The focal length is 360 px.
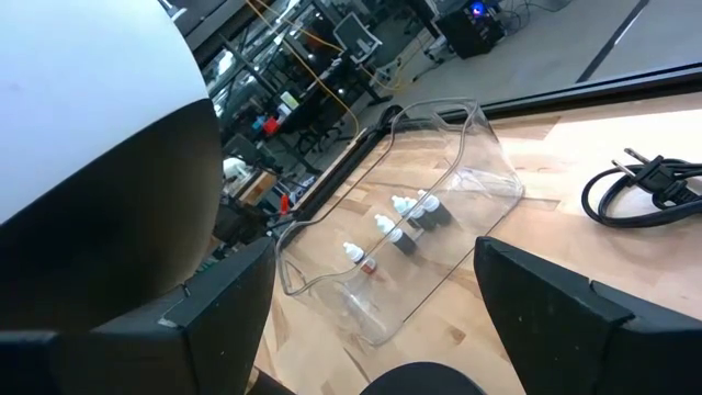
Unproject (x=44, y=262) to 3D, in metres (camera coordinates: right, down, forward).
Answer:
(-0.082, 0.018, 0.095)

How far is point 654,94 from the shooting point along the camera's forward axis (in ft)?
1.047

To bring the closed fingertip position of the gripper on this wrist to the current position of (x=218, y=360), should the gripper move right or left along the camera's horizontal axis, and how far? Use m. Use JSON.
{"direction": "left", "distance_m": 0.036}

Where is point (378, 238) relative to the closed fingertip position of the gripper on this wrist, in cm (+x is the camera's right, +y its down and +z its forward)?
(3.1, 4.2, 39.8)

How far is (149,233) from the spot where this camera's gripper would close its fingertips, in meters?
0.076

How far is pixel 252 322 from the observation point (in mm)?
85

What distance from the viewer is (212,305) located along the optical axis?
0.215 feet

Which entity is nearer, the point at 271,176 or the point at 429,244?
the point at 429,244

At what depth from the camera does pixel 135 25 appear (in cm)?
11.7

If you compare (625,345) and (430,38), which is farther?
(430,38)

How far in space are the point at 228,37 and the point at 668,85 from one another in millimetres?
4264

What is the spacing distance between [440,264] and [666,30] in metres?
2.136

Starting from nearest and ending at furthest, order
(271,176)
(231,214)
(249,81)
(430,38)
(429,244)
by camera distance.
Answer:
1. (429,244)
2. (231,214)
3. (271,176)
4. (249,81)
5. (430,38)

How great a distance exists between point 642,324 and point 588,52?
253.1cm

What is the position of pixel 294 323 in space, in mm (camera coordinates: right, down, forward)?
(-78, 180, 506)

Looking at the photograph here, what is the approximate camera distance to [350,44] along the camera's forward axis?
4473mm

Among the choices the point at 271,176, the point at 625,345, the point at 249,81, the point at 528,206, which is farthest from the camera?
the point at 249,81

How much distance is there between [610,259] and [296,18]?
178.25 inches

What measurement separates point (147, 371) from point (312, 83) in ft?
14.594

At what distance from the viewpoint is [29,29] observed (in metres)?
0.096

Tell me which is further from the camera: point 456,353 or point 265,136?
point 265,136

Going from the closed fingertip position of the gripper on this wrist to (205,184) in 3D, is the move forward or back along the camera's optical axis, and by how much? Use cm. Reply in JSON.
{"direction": "forward", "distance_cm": 2.6}

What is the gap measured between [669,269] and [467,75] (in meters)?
3.280

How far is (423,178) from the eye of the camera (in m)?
0.533

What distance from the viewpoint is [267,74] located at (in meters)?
4.095

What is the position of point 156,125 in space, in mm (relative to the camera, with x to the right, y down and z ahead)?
(-61, -22, 113)

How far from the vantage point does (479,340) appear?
27.7 cm
